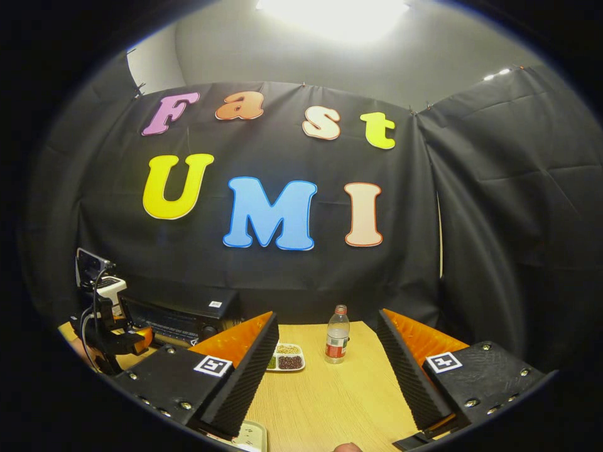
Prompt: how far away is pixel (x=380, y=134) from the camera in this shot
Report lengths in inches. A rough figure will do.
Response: 32 in

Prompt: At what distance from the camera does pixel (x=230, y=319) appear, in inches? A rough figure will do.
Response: 18 in

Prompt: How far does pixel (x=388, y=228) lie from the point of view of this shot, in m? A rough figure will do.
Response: 0.76 m

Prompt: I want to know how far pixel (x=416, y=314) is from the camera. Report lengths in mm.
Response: 699 mm

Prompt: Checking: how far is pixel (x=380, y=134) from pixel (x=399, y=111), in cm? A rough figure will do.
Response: 31 cm

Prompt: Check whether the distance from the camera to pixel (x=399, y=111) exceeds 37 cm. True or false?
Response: true

